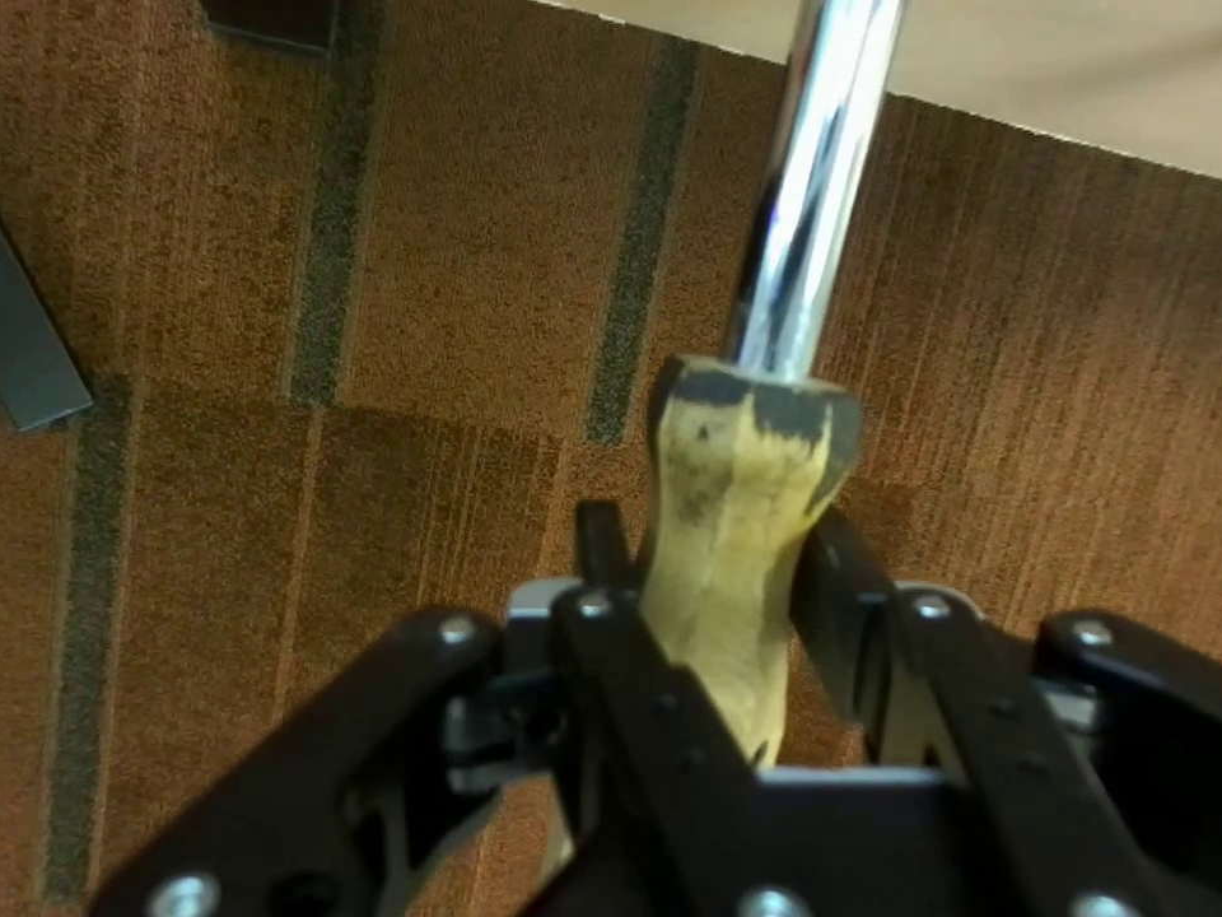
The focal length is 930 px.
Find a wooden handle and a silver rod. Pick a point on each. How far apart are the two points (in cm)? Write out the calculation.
Wooden handle: pixel (756, 441), depth ≈ 14.5 cm
Silver rod: pixel (835, 106), depth ≈ 14.7 cm
Offset across the image ≈ 5.4 cm
Depth offset = 14.7 − 14.5 = 0.2 cm
Straight-line distance = √(offset across the image² + depth offset²) = √(5.4² + 0.2²) = 5.4 cm
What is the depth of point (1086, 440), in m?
1.221
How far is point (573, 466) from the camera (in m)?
1.065
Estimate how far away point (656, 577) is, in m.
0.157
